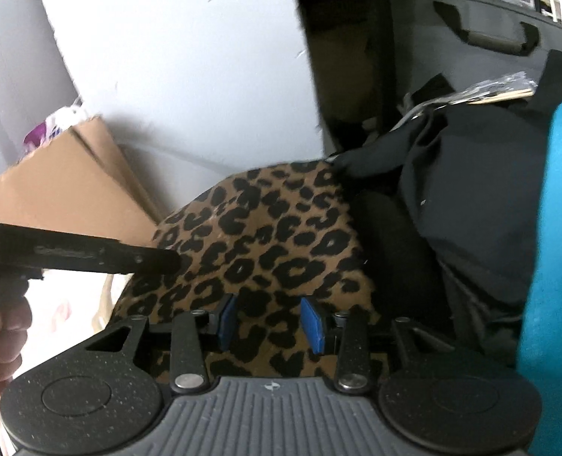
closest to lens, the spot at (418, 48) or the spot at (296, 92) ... spot at (296, 92)
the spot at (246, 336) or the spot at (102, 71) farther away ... spot at (102, 71)
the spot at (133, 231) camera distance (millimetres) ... 314
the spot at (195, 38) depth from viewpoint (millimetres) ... 189
